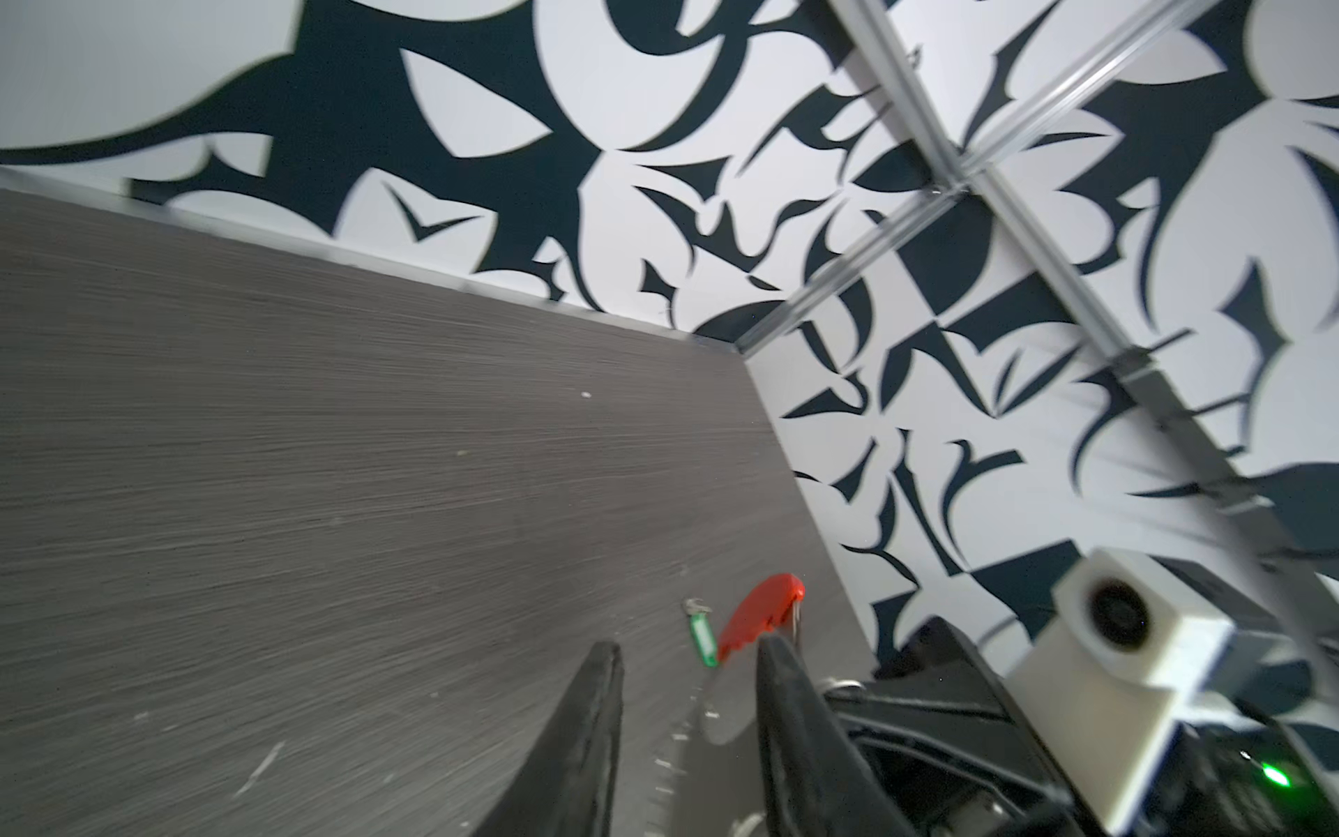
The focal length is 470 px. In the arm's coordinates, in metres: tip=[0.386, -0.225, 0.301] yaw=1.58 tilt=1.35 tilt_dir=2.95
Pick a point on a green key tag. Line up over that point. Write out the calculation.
Green key tag: at (702, 639)
Where the gripper would land: (314, 818)
Gap right in the picture ≈ 0.279 m
Gap up in the picture ≈ 0.151 m
Picture right, in the arm's axes = (cos(yaw), sin(yaw)) = (cos(1.58), sin(1.58)) = (-0.009, 1.000)
Picture up, in the arm's axes = (-sin(yaw), cos(yaw)) = (-1.000, -0.009)
Move = gap right * picture right + gap up * picture up = 0.279 * (-0.009, 1.000) + 0.151 * (-1.000, -0.009) = (-0.154, 0.278) m
New position = tip + move = (0.386, -0.225) + (-0.154, 0.278) = (0.232, 0.053) m
Length of the move = sqrt((-0.154)^2 + 0.278^2) = 0.318 m
Already lined up (within 0.02 m)? 0.318 >= 0.02, so no
